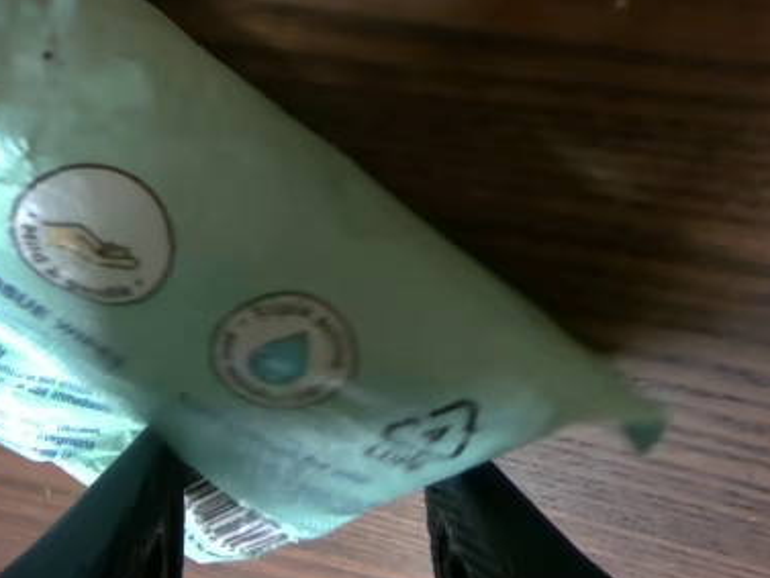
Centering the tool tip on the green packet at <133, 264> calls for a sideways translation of 0.7 inches to the left.
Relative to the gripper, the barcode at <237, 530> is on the left.
